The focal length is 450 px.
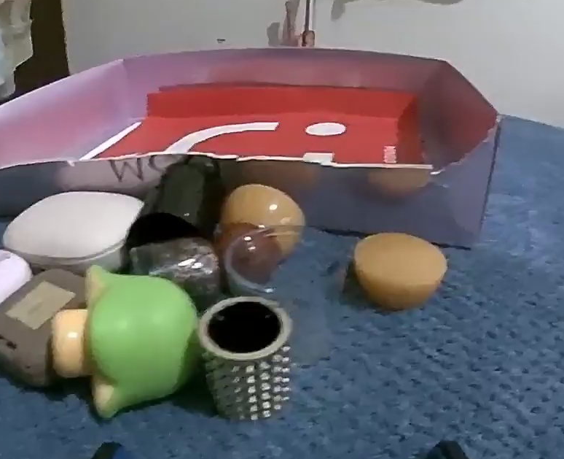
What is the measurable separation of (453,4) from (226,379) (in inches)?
52.15

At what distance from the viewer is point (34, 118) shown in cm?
31.3

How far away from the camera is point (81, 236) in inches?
7.40

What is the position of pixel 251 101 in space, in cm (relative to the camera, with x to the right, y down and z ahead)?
(-2.8, -12.3, 41.2)

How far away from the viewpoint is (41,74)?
1204mm

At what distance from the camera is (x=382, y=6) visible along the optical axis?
1.155m

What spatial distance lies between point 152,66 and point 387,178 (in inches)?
12.58

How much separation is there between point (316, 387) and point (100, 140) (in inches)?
13.42

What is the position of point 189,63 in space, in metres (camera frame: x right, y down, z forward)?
(-0.088, -0.166, 0.413)

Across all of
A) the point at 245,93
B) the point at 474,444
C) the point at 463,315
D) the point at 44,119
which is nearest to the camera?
the point at 474,444

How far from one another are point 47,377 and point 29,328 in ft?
0.069

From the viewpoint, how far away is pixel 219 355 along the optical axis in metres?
0.112

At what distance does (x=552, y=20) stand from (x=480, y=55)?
0.278 meters

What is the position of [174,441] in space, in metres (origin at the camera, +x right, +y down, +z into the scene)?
(-0.032, 0.061, 0.117)

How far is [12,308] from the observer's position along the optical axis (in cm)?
14.9

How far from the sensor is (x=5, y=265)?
0.170 metres

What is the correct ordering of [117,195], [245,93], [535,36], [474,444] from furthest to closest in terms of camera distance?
[535,36] → [245,93] → [117,195] → [474,444]

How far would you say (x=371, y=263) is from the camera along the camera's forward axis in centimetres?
17.1

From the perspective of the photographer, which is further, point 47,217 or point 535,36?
point 535,36

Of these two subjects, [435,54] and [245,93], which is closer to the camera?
[245,93]

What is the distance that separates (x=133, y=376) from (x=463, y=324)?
122mm

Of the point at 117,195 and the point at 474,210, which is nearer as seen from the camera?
the point at 474,210

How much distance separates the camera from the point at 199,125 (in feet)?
1.313
